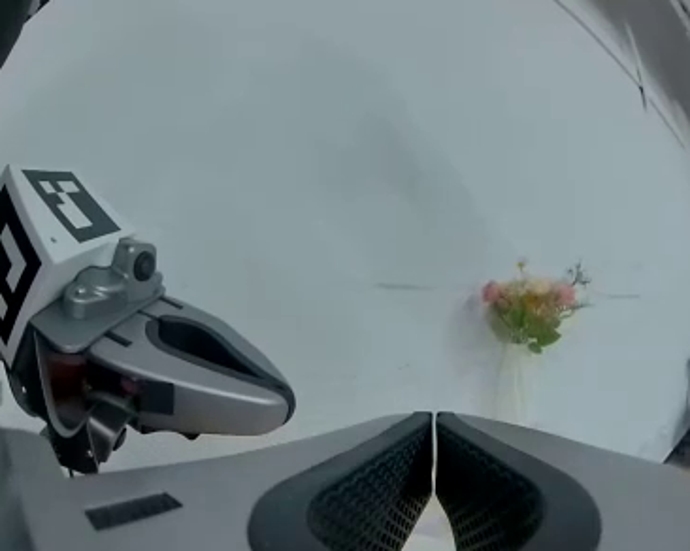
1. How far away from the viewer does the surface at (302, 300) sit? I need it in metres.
0.424
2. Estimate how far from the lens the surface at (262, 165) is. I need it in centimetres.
41.3
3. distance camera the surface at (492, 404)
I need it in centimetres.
49.3
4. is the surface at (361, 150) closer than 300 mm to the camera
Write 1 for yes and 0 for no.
0
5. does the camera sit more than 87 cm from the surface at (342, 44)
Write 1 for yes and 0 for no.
0
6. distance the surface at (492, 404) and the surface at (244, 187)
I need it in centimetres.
58.6
